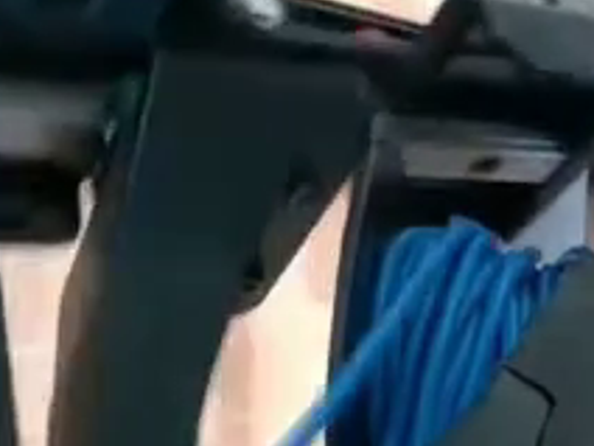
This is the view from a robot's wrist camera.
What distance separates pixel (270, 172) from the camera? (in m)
0.119 meters.

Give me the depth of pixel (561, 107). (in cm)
13.8 centimeters.

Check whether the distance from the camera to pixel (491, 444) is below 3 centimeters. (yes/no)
No.

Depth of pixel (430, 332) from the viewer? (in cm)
12.3 centimeters.

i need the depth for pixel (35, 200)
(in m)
0.141 meters.

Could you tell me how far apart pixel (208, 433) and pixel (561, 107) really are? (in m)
0.271 meters.

